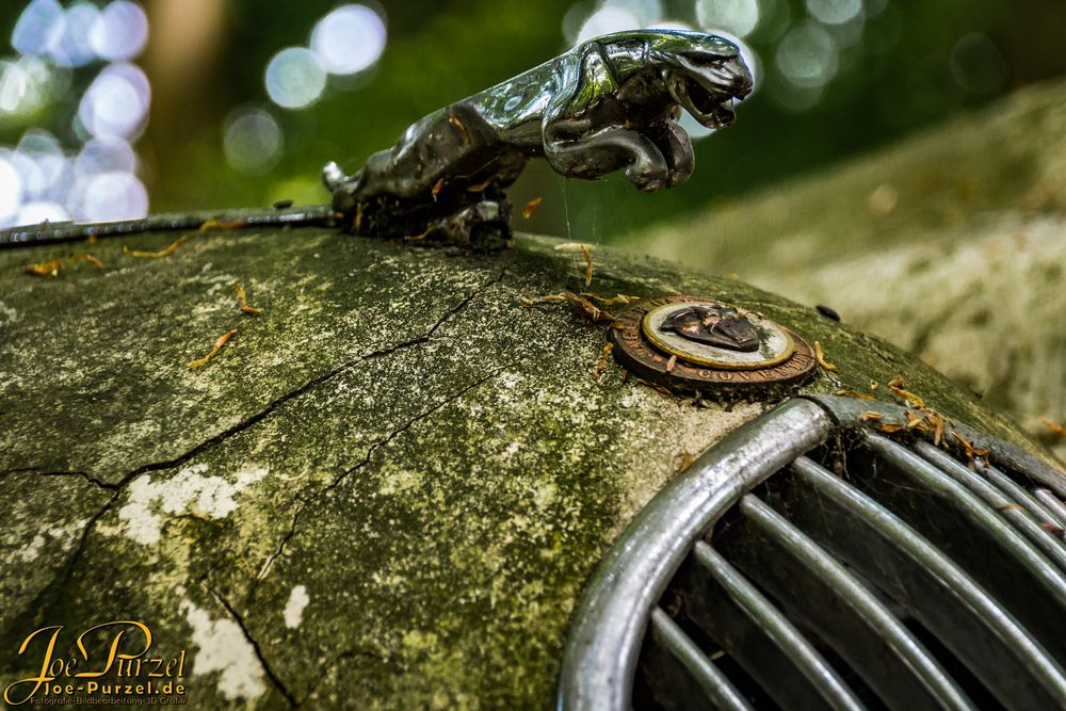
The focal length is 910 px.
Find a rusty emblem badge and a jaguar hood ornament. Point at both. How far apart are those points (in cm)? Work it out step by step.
Rusty emblem badge: pixel (708, 345), depth ≈ 28.6 cm
Jaguar hood ornament: pixel (549, 126), depth ≈ 30.3 cm
Gap across the image ≈ 8.9 cm
Depth gap = 30.3 − 28.6 = 1.7 cm
Total distance = √(gap across the image² + depth gap²) = √(8.9² + 1.7²) = 9.1 cm
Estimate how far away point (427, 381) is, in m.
0.289
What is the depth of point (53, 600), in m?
0.236
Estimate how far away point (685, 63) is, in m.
0.278
